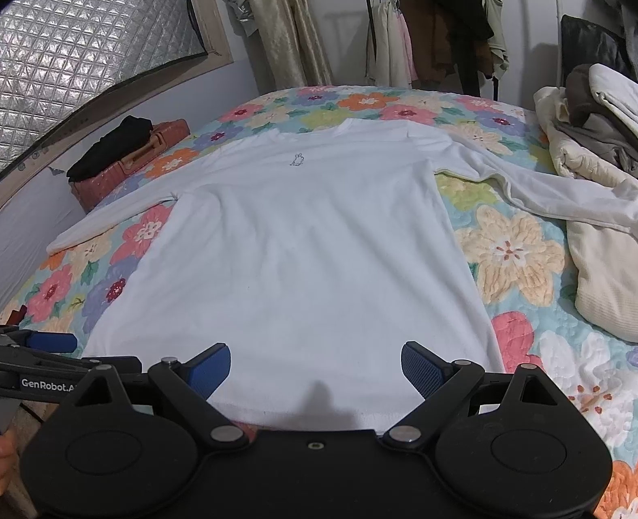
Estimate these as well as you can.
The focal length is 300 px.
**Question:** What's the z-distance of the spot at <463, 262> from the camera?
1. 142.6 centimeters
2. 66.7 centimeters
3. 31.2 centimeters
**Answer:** 3

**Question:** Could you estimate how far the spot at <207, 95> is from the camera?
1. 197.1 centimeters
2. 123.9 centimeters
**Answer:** 2

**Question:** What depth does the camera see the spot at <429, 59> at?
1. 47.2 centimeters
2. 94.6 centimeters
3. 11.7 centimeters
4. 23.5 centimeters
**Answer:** 2

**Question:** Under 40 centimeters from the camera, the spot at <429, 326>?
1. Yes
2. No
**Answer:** 1

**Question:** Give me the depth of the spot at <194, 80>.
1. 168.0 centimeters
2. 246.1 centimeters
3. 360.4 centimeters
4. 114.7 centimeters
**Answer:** 4

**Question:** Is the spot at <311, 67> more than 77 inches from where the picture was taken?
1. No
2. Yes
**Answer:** 1

